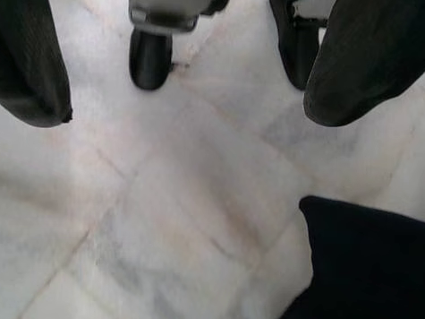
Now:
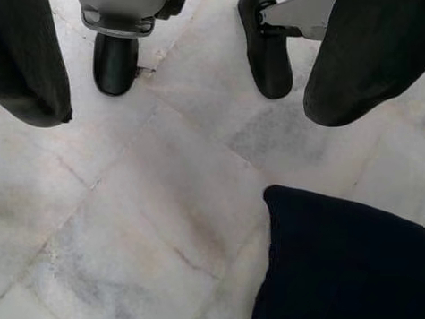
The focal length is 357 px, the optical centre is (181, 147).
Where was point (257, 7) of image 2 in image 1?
[289, 0]
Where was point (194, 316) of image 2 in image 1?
[229, 304]
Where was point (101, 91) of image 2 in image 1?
[137, 87]
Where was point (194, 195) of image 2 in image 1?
[228, 186]
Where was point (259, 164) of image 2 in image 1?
[291, 155]
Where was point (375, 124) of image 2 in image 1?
[410, 113]
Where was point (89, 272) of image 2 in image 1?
[129, 260]
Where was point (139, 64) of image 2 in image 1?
[173, 60]
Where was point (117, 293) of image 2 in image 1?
[155, 280]
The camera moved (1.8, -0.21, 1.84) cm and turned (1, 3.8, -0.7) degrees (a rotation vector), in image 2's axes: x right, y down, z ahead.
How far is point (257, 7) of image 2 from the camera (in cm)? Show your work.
Match in image 1: (289, 0)
Lens distortion: small
With the camera's turn undone = (289, 0) rotated by (-1, -3.8, 0.7) degrees = (265, 11)
Shift in x = 265 - 257 = 8 px, too small to triangulate
Depth ≈ 57.5 cm
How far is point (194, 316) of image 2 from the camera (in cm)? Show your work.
Match in image 1: (229, 304)
Lens distortion: small
With the camera's turn undone = (229, 304) rotated by (-1, -3.8, 0.7) degrees = (203, 311)
Shift in x = 203 - 194 = 9 px, too small to triangulate
Depth ≈ 60.2 cm
